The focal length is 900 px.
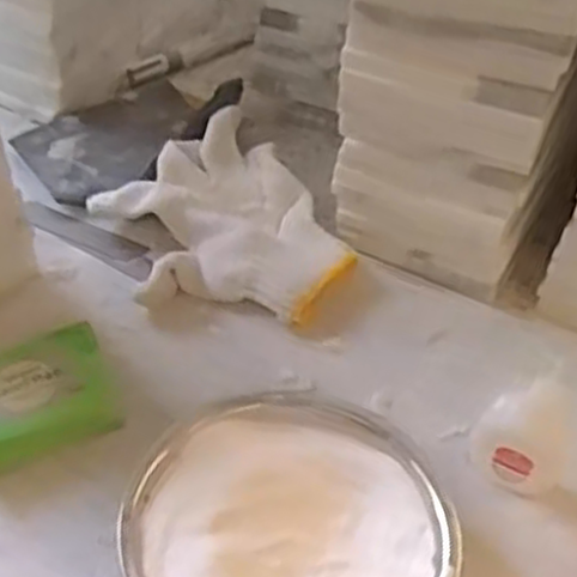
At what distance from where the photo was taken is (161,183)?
57.3 centimetres

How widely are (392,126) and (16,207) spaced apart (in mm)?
212

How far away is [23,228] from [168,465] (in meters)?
0.182

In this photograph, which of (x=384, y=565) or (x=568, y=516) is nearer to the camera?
(x=384, y=565)

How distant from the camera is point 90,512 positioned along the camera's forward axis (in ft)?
1.469

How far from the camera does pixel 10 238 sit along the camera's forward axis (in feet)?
1.696

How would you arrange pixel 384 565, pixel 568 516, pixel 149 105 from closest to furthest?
1. pixel 384 565
2. pixel 568 516
3. pixel 149 105

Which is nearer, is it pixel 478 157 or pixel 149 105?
pixel 478 157

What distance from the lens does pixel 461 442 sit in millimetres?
491

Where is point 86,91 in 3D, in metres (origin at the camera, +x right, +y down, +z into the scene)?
(-0.151, -0.145, 0.673)

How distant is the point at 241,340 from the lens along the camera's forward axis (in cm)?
52.5

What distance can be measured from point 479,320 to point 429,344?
3.1 cm

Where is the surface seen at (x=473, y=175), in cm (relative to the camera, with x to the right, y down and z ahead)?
(9.4, -5.7, 50.3)

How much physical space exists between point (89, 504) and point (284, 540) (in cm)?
10.8

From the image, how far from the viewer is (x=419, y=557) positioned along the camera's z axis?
1.361 ft

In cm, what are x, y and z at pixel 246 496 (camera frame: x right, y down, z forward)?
(-2.0, 9.9, 42.1)

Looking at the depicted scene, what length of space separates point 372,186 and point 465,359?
112 mm

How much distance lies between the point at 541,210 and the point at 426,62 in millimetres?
147

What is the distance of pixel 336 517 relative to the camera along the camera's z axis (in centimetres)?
42.7

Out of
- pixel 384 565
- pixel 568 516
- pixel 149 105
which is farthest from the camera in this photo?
pixel 149 105

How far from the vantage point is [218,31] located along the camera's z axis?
0.749m

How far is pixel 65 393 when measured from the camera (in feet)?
1.549
